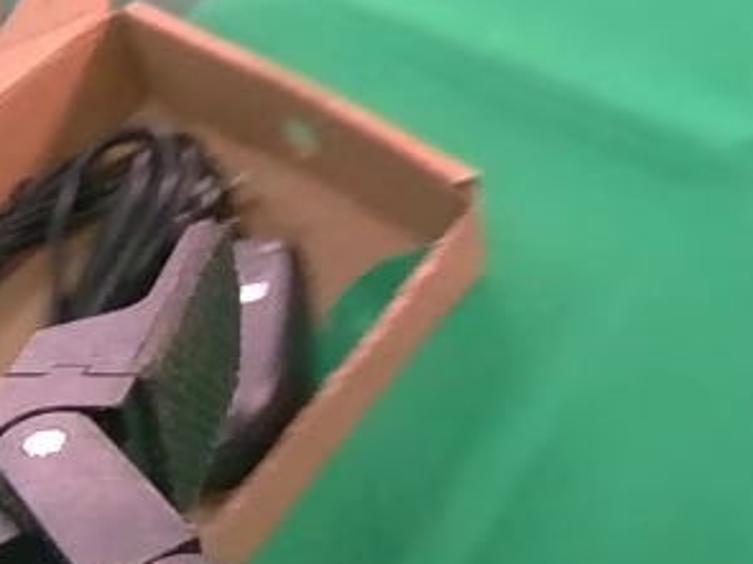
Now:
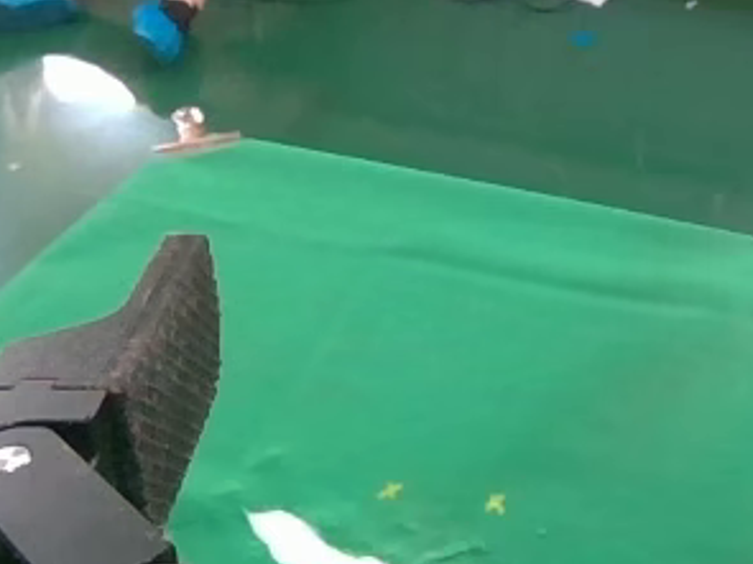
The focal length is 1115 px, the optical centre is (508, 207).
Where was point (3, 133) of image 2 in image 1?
out of view
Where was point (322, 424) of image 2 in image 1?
out of view
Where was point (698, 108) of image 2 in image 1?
out of view
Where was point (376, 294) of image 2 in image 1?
out of view
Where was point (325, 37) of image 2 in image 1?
out of view
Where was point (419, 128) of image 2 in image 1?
out of view
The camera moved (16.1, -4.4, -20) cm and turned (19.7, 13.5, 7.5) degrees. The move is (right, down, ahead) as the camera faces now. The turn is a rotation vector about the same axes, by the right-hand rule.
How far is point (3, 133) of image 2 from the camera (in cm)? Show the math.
Match in image 1: out of view, so can't triangulate
Depth: about 251.2 cm
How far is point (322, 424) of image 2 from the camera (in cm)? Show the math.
Match in image 1: out of view, so can't triangulate
Depth: about 70.2 cm
